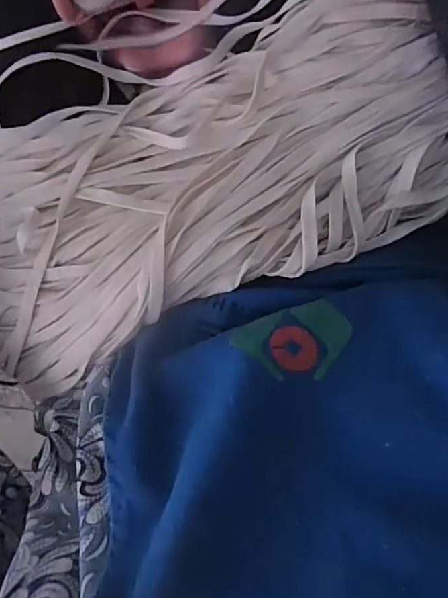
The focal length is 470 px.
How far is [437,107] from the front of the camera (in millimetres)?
284

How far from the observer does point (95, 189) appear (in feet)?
0.967

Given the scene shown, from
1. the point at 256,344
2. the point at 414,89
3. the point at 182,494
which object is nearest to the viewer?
the point at 182,494

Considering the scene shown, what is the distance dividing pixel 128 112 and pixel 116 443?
8.07 inches

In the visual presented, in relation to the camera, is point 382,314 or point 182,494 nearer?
point 182,494

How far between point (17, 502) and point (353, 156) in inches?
12.21

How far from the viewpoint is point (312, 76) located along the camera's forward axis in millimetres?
281

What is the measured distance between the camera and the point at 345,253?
11.61 inches

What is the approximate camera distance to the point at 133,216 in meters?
0.289

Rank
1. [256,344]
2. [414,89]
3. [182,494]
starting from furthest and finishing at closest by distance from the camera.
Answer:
[414,89], [256,344], [182,494]

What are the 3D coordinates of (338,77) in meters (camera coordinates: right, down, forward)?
(0.070, -0.137, 0.282)

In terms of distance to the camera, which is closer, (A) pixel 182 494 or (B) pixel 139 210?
(A) pixel 182 494

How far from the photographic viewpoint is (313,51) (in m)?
0.281

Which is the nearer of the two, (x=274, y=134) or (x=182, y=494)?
(x=182, y=494)

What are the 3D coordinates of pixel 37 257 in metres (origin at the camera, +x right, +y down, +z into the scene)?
(-0.119, -0.027, 0.291)

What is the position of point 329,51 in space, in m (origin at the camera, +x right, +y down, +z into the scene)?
(0.065, -0.154, 0.280)

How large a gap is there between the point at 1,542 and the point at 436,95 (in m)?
0.381

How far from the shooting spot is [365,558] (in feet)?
0.588

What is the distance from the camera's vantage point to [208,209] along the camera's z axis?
0.910ft

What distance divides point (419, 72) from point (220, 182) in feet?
0.456

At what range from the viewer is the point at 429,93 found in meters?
0.281

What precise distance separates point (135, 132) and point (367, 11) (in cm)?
16.3

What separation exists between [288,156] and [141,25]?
0.149 metres
